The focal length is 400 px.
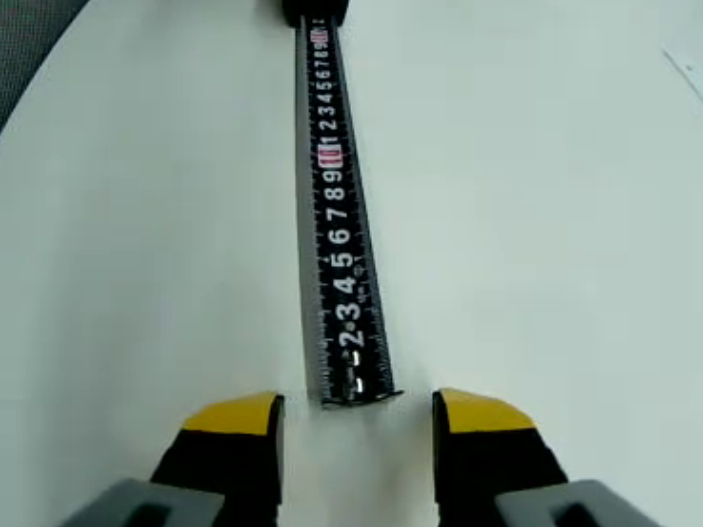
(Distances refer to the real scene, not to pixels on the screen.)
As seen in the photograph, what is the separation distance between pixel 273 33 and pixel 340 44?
5.4cm

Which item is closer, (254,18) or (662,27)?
(254,18)

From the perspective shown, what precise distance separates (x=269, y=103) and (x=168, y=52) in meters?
0.093

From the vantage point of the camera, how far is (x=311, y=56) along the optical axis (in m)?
0.201

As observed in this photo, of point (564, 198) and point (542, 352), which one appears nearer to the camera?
point (542, 352)

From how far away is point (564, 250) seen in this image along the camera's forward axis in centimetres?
17.0

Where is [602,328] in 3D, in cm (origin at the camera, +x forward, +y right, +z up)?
(15.4, 11.1, -3.3)

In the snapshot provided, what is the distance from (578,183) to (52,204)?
0.899 ft

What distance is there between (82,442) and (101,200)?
0.361ft

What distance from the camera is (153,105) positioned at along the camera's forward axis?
0.193 metres

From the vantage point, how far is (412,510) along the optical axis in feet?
0.397

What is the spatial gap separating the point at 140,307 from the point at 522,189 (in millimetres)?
181

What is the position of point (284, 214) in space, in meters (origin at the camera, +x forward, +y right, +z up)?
(0.169, -0.028, 0.021)

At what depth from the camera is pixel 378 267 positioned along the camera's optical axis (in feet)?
0.528

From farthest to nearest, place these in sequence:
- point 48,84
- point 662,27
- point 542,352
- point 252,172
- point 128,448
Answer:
point 662,27 > point 48,84 > point 252,172 > point 542,352 > point 128,448

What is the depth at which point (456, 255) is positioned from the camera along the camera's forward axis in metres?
0.166

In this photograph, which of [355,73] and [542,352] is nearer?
[542,352]

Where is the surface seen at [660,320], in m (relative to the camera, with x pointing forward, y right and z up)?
(0.156, 0.151, -0.035)

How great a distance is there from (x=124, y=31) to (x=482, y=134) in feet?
0.858

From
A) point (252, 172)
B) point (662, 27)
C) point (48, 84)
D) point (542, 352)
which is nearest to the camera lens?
point (542, 352)

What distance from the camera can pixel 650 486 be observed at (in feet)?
0.398

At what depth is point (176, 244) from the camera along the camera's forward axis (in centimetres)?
15.8

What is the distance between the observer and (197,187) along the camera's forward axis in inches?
6.75
